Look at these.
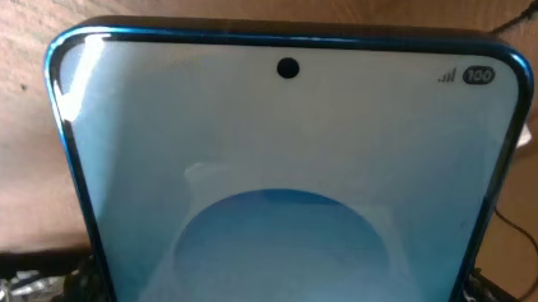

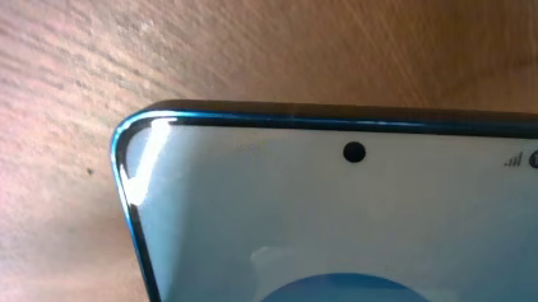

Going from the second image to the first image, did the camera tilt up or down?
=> down
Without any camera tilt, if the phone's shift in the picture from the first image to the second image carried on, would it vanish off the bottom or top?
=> bottom
